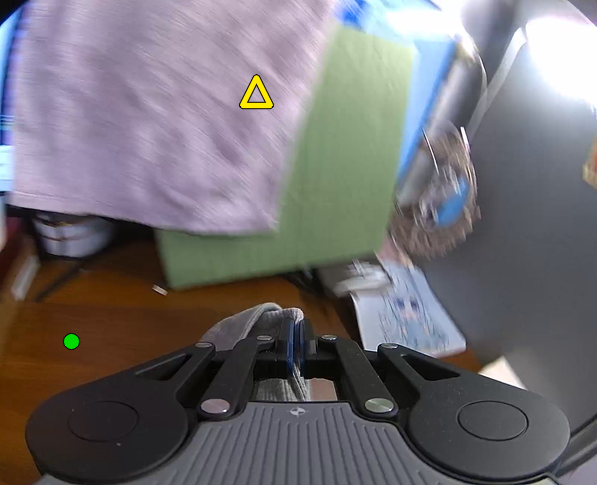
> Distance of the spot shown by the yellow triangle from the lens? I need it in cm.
It's about 21.5 centimetres away.
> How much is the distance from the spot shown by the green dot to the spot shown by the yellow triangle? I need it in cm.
Around 30.4 centimetres.
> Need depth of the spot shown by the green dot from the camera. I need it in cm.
Depth: 20.5 centimetres.
